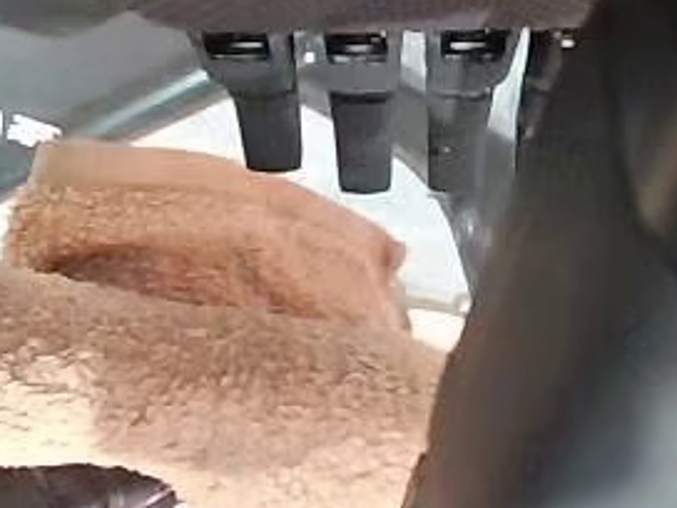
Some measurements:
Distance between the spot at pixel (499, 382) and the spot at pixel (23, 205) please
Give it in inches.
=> That's roughly 7.1 in.
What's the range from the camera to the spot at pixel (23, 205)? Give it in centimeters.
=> I'd say 22.5 cm.
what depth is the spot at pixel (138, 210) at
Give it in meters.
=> It's 0.222 m away.
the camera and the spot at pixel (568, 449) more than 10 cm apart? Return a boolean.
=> false
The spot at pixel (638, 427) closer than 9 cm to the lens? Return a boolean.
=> true
